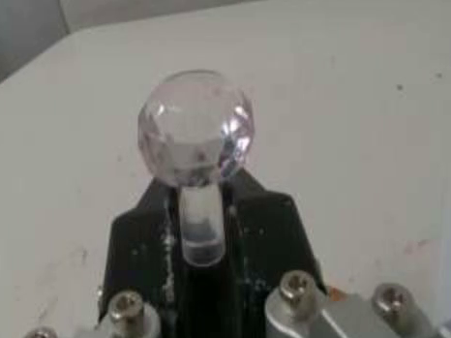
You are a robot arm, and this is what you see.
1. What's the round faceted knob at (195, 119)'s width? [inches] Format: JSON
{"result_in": 1.0}
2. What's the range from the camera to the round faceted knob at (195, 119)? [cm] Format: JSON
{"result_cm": 10.6}
